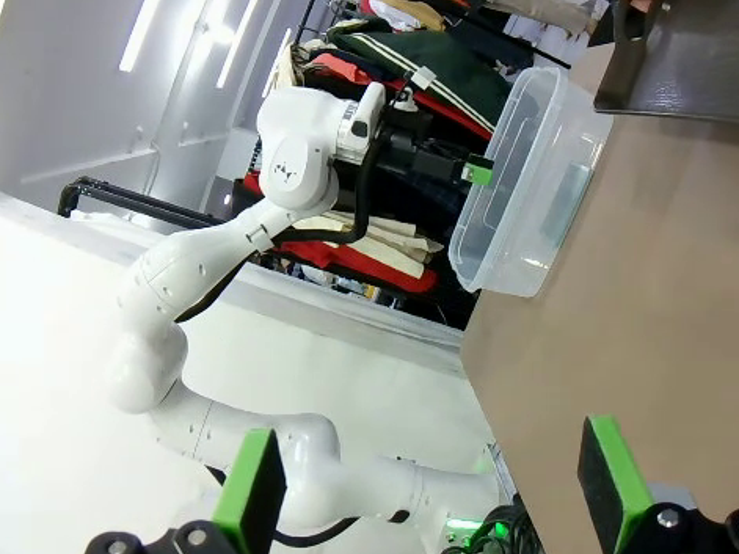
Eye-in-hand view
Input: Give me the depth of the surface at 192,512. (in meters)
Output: approx. 2.22 meters
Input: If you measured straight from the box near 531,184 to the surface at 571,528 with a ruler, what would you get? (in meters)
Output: approx. 0.41 meters
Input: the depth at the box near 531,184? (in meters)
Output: approx. 0.69 meters
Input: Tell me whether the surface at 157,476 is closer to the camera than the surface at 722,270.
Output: no
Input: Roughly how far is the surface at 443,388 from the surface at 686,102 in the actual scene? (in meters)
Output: approx. 1.69 meters
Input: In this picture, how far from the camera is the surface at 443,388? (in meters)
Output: approx. 2.08 meters
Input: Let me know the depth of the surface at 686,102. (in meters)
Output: approx. 0.50 meters
